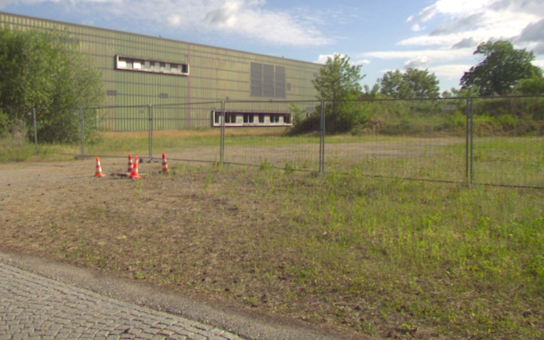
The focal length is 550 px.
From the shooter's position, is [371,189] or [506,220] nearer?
[506,220]

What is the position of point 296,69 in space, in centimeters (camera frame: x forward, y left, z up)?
(8075, -339, 1405)

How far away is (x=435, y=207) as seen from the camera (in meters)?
8.84

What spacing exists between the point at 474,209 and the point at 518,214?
0.62 m

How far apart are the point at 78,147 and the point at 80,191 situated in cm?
1371

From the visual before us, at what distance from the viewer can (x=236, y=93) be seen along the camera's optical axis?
68.5 m

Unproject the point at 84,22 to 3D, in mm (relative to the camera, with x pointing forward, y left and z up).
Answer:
(47847, 17121, 13142)

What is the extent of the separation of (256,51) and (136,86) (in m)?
22.6

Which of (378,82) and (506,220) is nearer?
(506,220)

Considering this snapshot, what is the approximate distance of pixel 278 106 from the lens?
77.2 m

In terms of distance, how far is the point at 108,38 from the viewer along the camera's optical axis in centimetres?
5058

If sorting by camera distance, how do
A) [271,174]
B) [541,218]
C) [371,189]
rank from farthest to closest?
[271,174] > [371,189] > [541,218]

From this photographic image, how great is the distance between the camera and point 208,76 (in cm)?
6374

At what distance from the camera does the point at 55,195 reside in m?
10.2

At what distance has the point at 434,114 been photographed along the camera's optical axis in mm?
60268

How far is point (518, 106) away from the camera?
63498 mm

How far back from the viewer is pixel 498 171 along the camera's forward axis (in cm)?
1457

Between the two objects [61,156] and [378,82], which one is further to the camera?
[378,82]

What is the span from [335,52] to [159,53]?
1798 cm

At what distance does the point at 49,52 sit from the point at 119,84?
25252 millimetres

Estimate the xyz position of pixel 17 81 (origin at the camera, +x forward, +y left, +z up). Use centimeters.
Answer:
(2619, 1285, 430)

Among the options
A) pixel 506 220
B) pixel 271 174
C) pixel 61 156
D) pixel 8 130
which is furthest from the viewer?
pixel 8 130

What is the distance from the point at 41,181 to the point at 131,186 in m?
2.67
